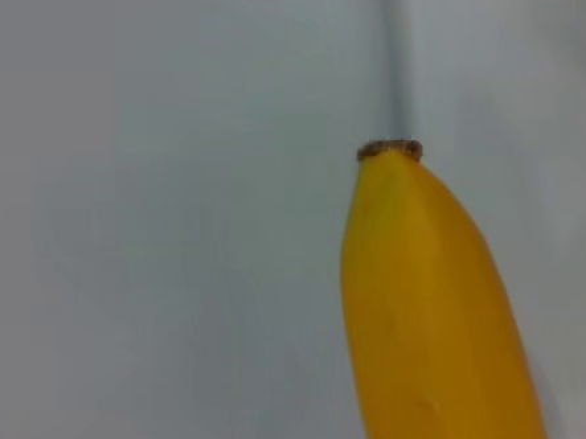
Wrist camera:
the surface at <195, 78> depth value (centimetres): 31.6
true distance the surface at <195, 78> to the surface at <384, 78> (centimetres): 7.4
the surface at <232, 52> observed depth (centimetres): 31.5
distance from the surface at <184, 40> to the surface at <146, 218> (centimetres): 7.2
